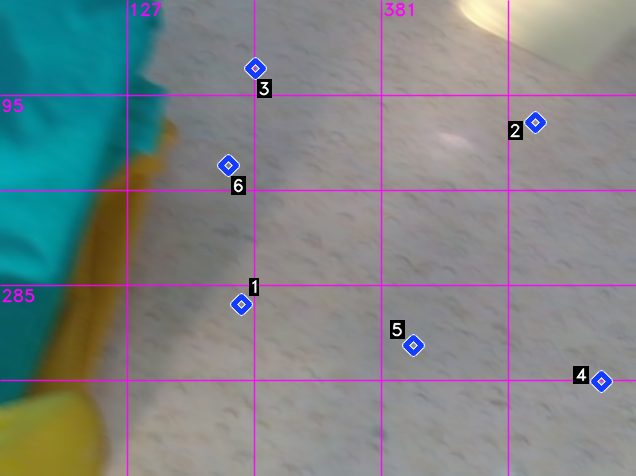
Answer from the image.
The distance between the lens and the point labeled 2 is 38.0 cm.
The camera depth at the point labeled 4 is 30.9 cm.
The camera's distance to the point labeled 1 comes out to 28.1 cm.
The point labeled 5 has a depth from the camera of 29.3 cm.
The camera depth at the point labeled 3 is 34.0 cm.
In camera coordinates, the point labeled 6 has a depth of 31.0 cm.
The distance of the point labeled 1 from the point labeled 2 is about 22.4 cm.
